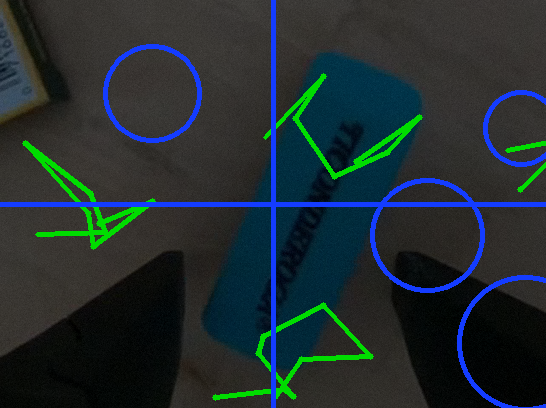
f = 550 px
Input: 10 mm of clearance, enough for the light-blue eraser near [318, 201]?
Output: No
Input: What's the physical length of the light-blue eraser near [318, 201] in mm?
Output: close to 57 mm
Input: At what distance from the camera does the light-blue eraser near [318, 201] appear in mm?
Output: It's 97 mm away.
